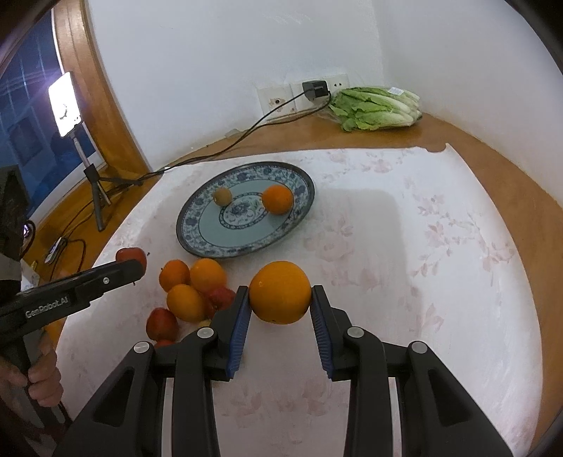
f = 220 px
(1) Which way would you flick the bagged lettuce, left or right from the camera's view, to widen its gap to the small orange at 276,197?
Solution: right
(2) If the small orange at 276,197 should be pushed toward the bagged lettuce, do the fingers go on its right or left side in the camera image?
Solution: left
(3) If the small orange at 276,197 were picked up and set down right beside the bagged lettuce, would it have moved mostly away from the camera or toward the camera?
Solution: away from the camera
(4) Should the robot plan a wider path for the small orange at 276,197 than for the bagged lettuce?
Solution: no
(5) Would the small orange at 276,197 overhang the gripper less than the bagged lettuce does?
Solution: yes
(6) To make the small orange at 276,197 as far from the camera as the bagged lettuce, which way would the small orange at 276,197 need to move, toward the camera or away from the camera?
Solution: away from the camera
